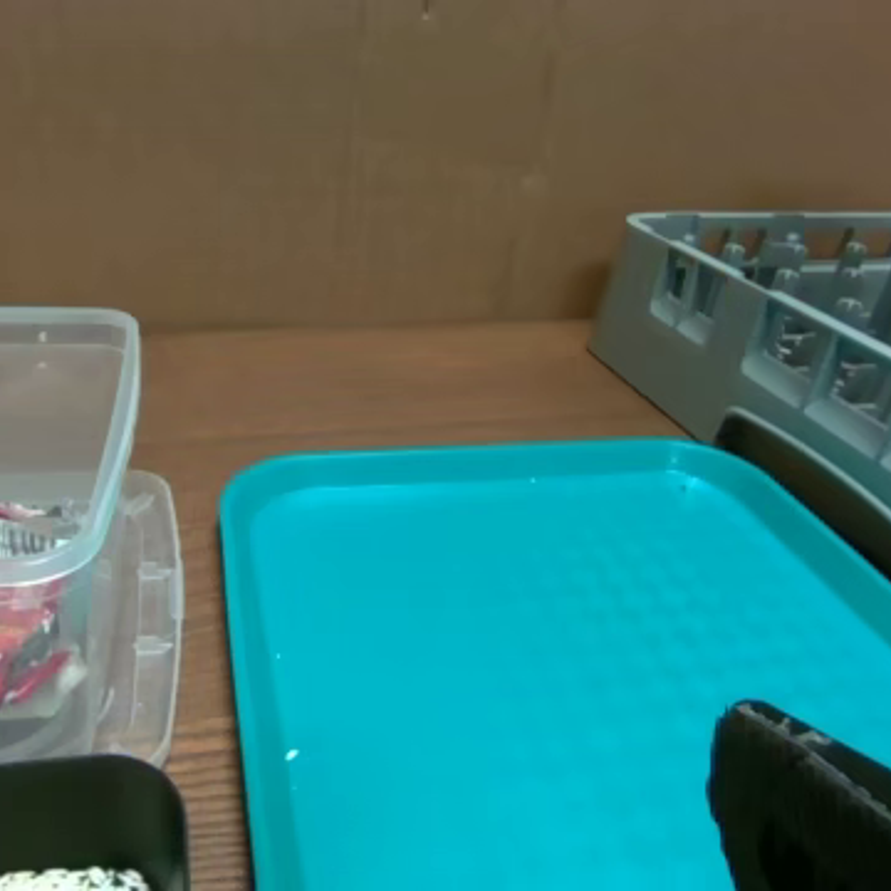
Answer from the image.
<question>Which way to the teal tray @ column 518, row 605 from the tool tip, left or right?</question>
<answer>Right.</answer>
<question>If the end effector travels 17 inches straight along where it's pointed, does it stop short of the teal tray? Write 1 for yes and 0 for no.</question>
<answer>0</answer>
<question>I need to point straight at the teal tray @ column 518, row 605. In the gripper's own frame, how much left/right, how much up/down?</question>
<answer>3.3 inches right / 5.9 inches down.</answer>
